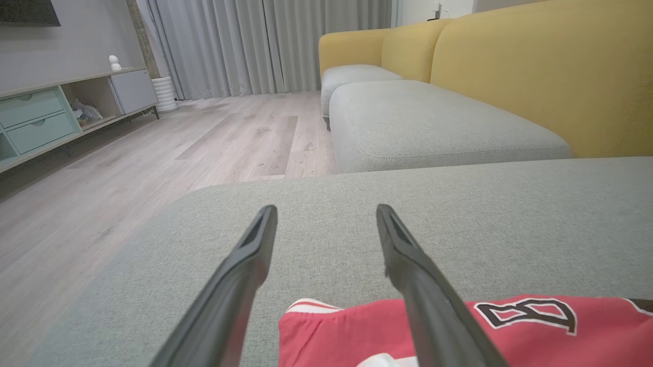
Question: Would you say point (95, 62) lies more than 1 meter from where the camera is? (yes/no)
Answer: yes

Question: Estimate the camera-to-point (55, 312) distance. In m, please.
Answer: 0.62 meters

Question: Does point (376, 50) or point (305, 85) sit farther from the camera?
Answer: point (305, 85)

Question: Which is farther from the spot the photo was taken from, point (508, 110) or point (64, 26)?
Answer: point (64, 26)

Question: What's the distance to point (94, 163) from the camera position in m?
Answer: 1.56 meters

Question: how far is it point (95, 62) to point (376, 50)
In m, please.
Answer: 2.60 meters

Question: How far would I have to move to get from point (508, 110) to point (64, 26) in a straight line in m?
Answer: 3.07 meters

